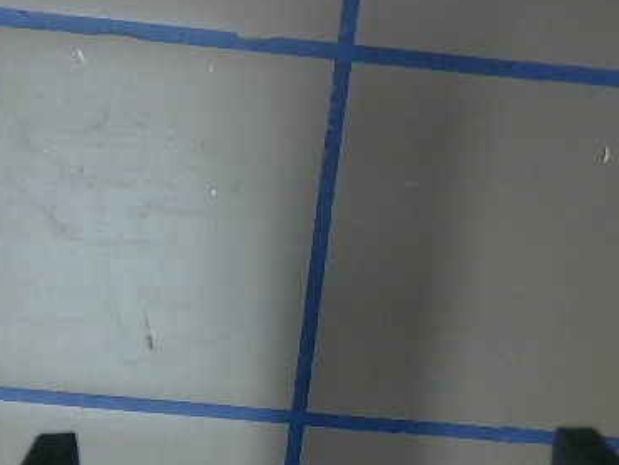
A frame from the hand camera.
* **the surface at (301,360) distance to camera (centimeters):** 51
* **the surface at (507,158) → the surface at (122,332) length (centimeters):** 26
* **the surface at (312,407) distance from viewpoint (centimeters):** 52
* **measured depth of the surface at (507,158) (centimeters):** 49
* **the surface at (382,24) to the surface at (312,407) straight line (centimeters):** 25
